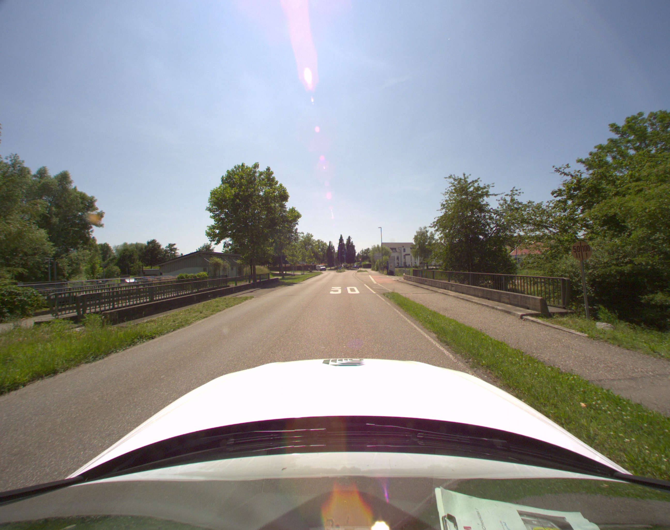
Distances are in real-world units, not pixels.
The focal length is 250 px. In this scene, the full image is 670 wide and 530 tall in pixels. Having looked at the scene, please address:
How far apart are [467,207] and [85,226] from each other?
46.6 metres

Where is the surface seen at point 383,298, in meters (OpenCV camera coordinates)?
(1.92, 1.52, 10.93)

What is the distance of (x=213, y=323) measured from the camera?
7258 mm

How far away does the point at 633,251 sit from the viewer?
668 centimetres

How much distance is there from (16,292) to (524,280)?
2210 cm

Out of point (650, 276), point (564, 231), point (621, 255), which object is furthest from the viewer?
point (564, 231)

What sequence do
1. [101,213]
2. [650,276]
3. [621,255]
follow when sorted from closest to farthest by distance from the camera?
[650,276] < [621,255] < [101,213]

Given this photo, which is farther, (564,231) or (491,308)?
(564,231)

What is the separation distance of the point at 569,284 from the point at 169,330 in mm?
11097

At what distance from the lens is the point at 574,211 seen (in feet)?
29.7

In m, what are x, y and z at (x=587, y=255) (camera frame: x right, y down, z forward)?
(6.48, -0.20, 6.56)

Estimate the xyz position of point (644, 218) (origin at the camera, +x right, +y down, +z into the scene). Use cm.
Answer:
(752, -110, 619)

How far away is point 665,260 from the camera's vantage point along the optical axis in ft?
18.8

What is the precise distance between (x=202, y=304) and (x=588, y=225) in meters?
16.0

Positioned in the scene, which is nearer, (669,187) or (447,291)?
(669,187)

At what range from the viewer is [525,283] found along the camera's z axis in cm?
893

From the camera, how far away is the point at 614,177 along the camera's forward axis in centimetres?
863

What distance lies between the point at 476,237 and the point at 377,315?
15.4 m

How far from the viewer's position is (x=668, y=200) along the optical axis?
596cm

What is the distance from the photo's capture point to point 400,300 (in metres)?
9.57

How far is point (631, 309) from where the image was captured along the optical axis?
7050 mm

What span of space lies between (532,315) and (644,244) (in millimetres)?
3035

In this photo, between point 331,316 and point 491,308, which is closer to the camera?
point 331,316
